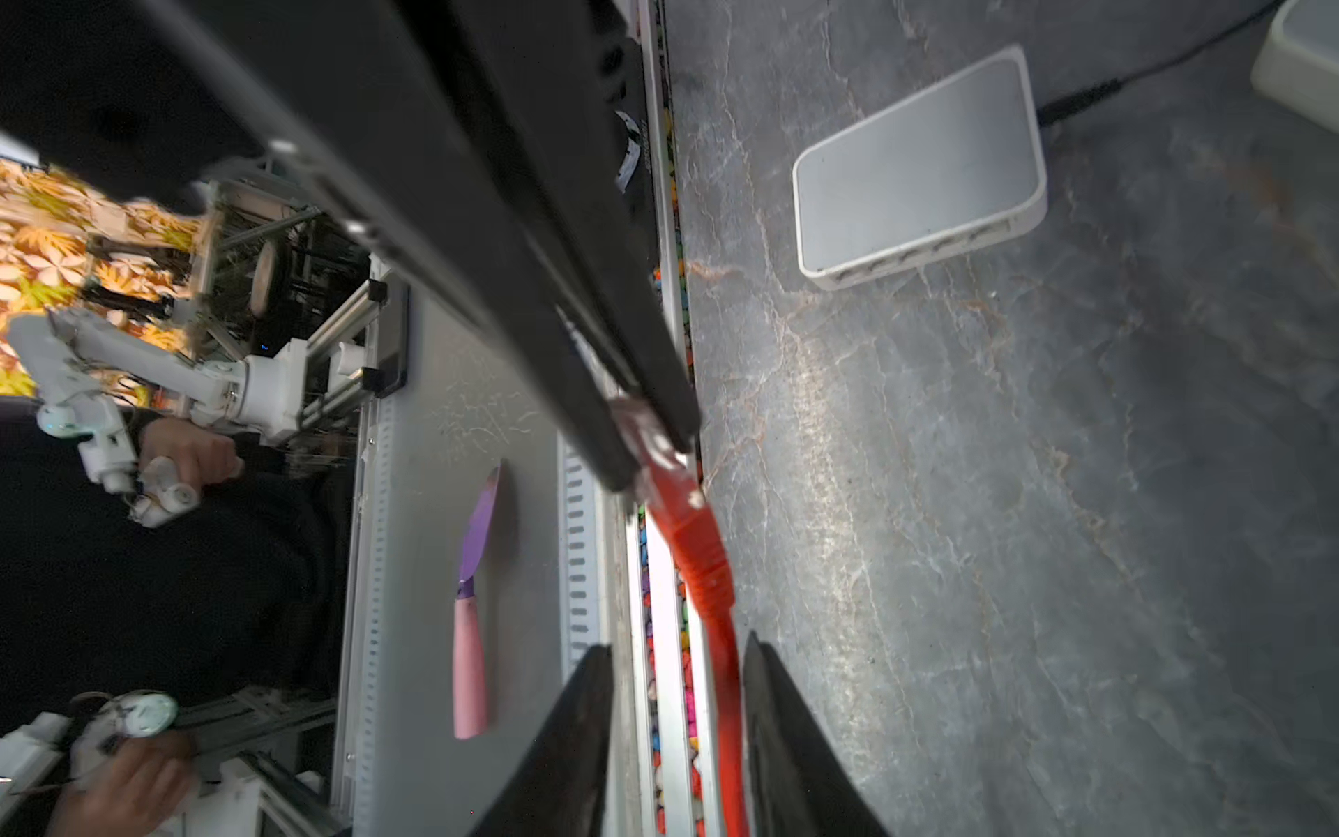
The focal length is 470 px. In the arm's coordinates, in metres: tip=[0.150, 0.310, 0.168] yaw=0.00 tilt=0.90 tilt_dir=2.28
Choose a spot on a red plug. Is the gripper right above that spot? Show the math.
Red plug: at (677, 508)
Where the gripper would land: (890, 565)
Error right in the picture ~ 0.013 m (measured in the arm's xy plane; from this camera angle, the point appears left of the landing spot)
Error up in the picture ~ 0.031 m
Picture right, in the arm's axes = (cos(yaw), sin(yaw)) = (cos(0.00), sin(0.00)) = (1.000, 0.000)
Picture up, in the arm's axes = (-sin(yaw), cos(yaw)) = (0.000, 1.000)
Move = error right * picture right + error up * picture up = 0.013 * (1.000, 0.000) + 0.031 * (0.000, 1.000) = (0.013, 0.031) m
Target = tip + move = (0.150, 0.310) + (0.013, 0.031) = (0.163, 0.341) m
Length of the move = sqrt(0.013**2 + 0.031**2) = 0.034 m
Lined up (within 0.02 m)? 0.034 >= 0.02, so no
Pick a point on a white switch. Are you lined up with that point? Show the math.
White switch: at (921, 159)
Where the gripper would land: (890, 565)
Error right in the picture ~ 0.031 m
Error up in the picture ~ 0.171 m
Picture right, in the arm's axes = (cos(yaw), sin(yaw)) = (cos(0.00), sin(0.00)) = (1.000, 0.000)
Picture up, in the arm's axes = (-sin(yaw), cos(yaw)) = (0.000, 1.000)
Move = error right * picture right + error up * picture up = 0.031 * (1.000, 0.000) + 0.171 * (0.000, 1.000) = (0.031, 0.171) m
Target = tip + move = (0.150, 0.310) + (0.031, 0.171) = (0.181, 0.481) m
Length of the move = sqrt(0.031**2 + 0.171**2) = 0.174 m
Lined up (within 0.02 m)? 0.174 >= 0.02, so no
